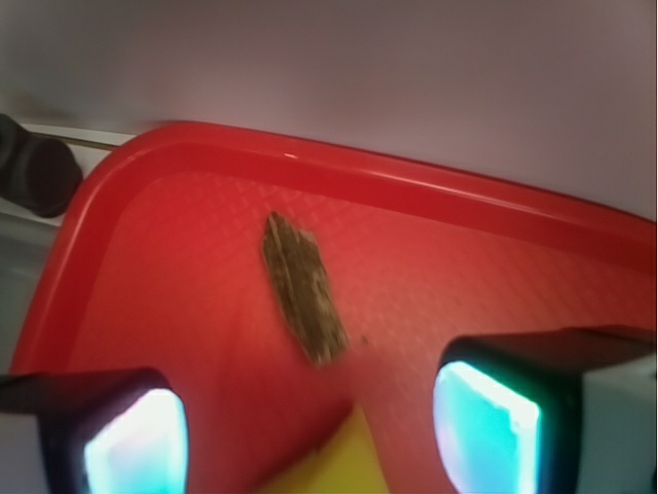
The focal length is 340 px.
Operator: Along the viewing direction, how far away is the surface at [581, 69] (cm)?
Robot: Depth: 10 centimeters.
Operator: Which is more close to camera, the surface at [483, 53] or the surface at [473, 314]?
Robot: the surface at [483, 53]
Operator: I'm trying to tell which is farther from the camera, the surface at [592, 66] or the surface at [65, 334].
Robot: the surface at [65, 334]
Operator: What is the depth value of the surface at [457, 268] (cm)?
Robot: I'd estimate 16 centimeters.
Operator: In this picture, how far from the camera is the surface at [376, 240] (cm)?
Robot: Looks like 16 centimeters.
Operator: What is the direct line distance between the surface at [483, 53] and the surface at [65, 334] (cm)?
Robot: The distance is about 21 centimeters.
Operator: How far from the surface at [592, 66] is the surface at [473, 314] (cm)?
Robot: roughly 11 centimeters
